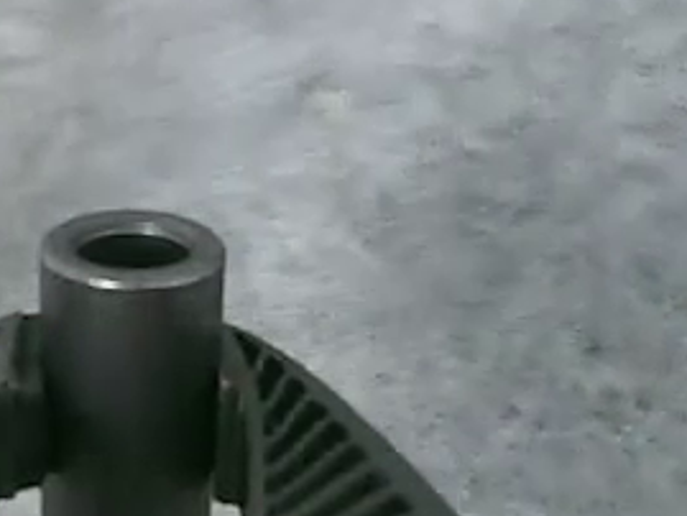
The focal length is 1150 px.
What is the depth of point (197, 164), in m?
0.261
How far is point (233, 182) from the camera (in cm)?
25.7
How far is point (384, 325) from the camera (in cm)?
23.7
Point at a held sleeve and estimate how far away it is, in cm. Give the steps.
Location: (128, 295)
Edges: (52, 399), (215, 399)
Size in pixels = 215 - 52 = 163 px
Actual size: about 1.7 cm
Distance from the camera = focal length * actual size / size in pixels = 1150 * 1.7 / 163 = 12.0 cm
